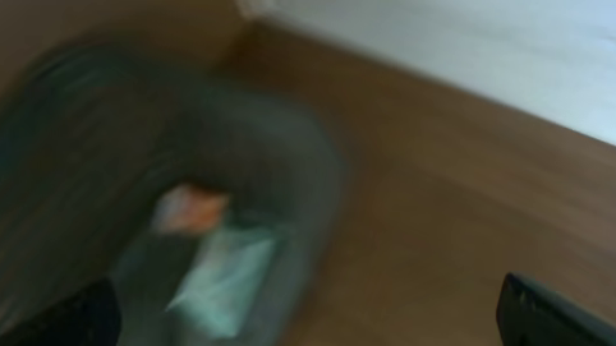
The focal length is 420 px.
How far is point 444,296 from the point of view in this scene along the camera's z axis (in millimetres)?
515

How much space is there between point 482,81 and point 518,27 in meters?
0.11

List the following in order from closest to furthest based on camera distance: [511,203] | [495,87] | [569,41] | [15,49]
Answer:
[15,49], [569,41], [511,203], [495,87]

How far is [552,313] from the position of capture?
7.8cm

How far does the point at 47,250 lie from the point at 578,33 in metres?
0.67

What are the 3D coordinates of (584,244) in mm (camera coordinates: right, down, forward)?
(350, 90, 522)

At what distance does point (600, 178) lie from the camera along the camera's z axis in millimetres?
555

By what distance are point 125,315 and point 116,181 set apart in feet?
0.55

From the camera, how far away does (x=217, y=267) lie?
490 millimetres

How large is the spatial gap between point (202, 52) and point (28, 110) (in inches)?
12.12

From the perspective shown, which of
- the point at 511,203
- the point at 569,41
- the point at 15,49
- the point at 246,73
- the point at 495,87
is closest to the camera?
the point at 15,49

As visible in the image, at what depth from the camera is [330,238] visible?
562mm

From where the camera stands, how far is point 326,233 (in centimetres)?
56.5

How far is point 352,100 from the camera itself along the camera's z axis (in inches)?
25.71

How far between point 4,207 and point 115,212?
127mm

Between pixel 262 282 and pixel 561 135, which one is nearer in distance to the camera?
pixel 262 282

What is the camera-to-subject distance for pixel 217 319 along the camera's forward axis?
1.564 feet

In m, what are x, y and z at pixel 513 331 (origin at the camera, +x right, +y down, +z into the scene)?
(0.044, 0.034, 0.090)

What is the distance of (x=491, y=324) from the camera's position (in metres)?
0.49

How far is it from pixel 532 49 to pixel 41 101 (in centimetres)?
58.9

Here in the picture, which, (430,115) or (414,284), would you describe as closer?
(414,284)

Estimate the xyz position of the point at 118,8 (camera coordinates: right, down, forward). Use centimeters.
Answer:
(-24.7, -21.5, 53.1)

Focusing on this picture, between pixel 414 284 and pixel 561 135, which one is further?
pixel 561 135
